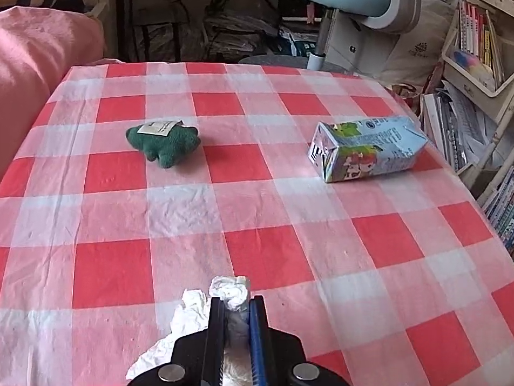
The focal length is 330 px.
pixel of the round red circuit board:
not in view
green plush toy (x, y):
(165,141)
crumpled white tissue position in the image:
(191,321)
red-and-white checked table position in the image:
(288,223)
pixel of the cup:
not visible
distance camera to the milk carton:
28.9 centimetres
